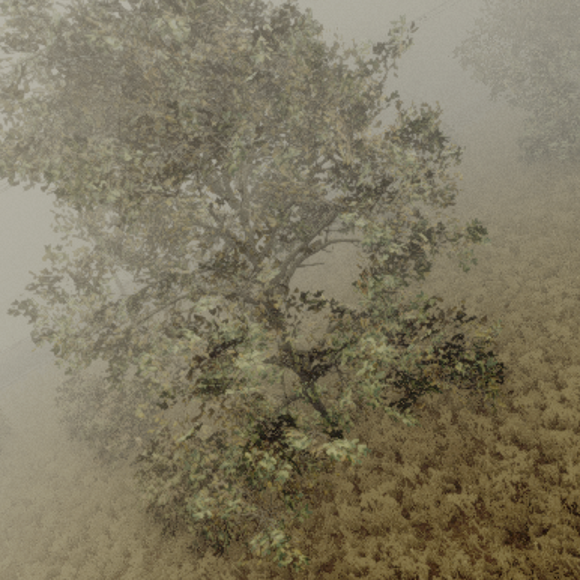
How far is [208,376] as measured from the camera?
9730 millimetres

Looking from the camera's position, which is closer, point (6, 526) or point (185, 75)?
point (185, 75)

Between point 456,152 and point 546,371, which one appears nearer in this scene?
point 456,152

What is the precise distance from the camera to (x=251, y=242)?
509 inches

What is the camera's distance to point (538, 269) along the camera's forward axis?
62.1ft

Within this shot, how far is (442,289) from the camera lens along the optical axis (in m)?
20.2

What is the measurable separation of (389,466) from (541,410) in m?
3.87

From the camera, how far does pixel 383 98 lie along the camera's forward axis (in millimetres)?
10966

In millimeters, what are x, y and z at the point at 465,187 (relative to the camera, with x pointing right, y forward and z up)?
(10643, 30905, 6632)

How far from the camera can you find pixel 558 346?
1492 centimetres

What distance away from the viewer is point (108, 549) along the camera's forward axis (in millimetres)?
14453

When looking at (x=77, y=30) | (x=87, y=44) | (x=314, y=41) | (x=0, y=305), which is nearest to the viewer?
(x=87, y=44)

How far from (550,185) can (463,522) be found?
19.9 meters

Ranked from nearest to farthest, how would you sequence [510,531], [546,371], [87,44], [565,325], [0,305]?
1. [87,44]
2. [510,531]
3. [546,371]
4. [565,325]
5. [0,305]

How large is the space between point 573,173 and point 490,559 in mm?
20763

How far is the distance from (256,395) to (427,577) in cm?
501

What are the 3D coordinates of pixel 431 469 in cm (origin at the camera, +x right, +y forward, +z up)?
(328, 1273, -418)

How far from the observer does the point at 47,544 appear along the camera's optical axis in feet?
51.6

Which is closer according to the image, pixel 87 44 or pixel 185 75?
pixel 87 44

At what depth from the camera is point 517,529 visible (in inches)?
428

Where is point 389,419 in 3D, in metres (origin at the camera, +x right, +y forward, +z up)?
(2.68, 14.60, -3.52)

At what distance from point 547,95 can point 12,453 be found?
30502 mm
